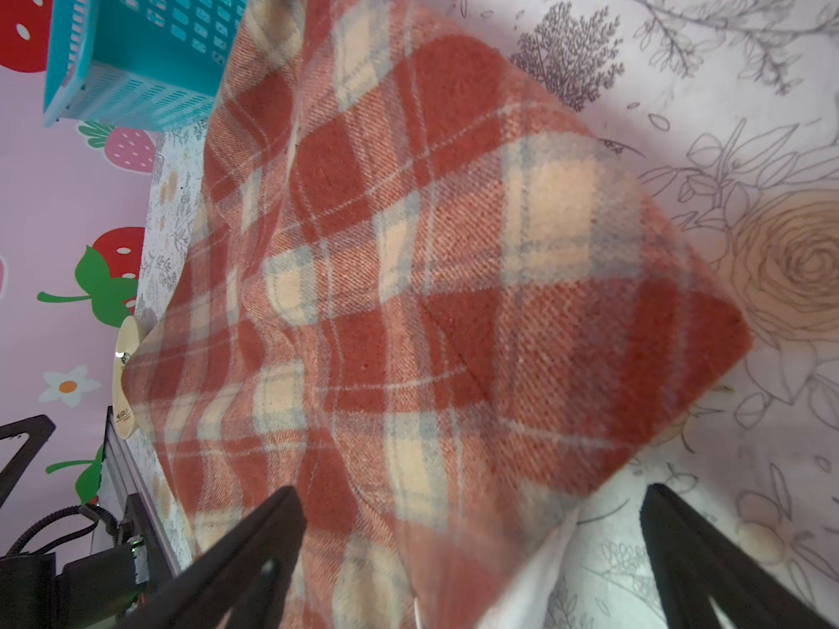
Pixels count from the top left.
[request] Using the camera on my hand, how far up or down is the plaid cloth at (x=445, y=320) from where I point? Use millimetres.
[reply] 24 up
[request] With 40 mm more along my pointing direction, would I still be short of the plaid cloth at (x=445, y=320)? (yes/no)
[reply] Yes
[request] How big is the sideways gap from the hand to the plaid cloth at (x=445, y=320), and which way? Use millimetres.
[reply] 9 left
